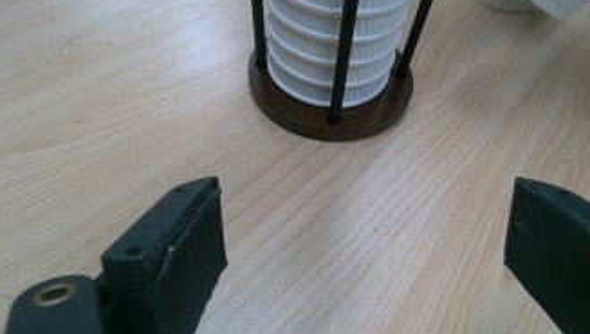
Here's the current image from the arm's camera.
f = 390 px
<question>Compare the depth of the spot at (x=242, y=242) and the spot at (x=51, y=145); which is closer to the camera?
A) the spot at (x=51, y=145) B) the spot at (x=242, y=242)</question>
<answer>B) the spot at (x=242, y=242)</answer>
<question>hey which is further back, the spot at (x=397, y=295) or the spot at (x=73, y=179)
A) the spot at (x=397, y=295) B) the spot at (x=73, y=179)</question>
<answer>B) the spot at (x=73, y=179)</answer>
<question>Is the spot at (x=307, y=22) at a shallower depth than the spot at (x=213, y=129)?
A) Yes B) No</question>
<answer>A) Yes</answer>
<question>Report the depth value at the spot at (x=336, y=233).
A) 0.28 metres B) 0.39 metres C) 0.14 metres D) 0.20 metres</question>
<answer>D) 0.20 metres</answer>
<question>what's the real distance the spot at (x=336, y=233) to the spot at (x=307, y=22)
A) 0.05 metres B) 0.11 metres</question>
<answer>B) 0.11 metres</answer>
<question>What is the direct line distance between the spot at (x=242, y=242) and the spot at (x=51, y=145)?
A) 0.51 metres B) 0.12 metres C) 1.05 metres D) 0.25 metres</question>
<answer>B) 0.12 metres</answer>
